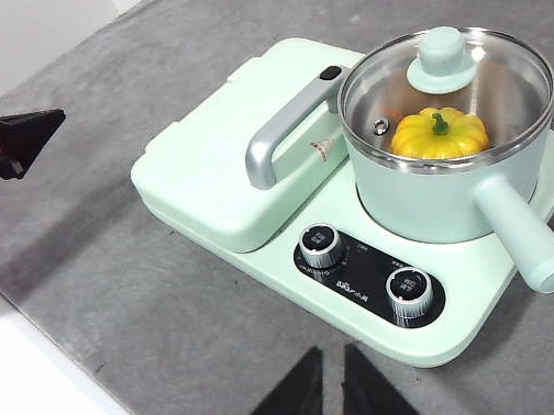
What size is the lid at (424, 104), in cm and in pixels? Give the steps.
Physical size ≈ 15.2 cm
Edges: (343, 123), (553, 75)
Apparent size = sqrt((553 - 343)^2 + (123 - 75)^2) = 215 px
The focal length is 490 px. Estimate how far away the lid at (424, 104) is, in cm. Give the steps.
Distance from the camera = focal length * physical size / apparent size = 490 * 15.2 / 215 = 34.6 cm
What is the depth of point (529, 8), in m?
0.661
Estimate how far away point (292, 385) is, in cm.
9.9
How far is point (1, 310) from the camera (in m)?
0.514
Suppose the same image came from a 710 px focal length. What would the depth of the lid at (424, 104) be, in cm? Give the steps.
Distance from the camera = focal length * physical size / apparent size = 710 * 15.2 / 215 = 50.2 cm
